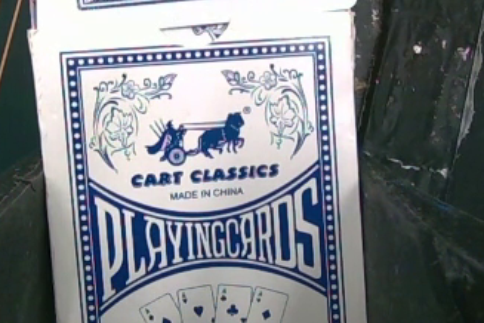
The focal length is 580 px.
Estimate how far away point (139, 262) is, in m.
0.077
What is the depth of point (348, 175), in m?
0.119
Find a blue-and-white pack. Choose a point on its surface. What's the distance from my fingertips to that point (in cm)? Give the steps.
Where the fingertips would meet: at (208, 158), depth ≈ 14.9 cm
Blue-and-white pack: at (202, 157), depth ≈ 11.7 cm
Ahead = object depth − fingertip depth = 11.7 − 14.9 = -3.2 cm
Right of the fingertips ≈ -0.1 cm
Down from the fingertips ≈ -0.4 cm
Total distance = √(ahead² + right² + down²) = √((-3.2)² + (-0.1)² + (-0.4)²) = 3.2 cm
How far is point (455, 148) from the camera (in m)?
0.382
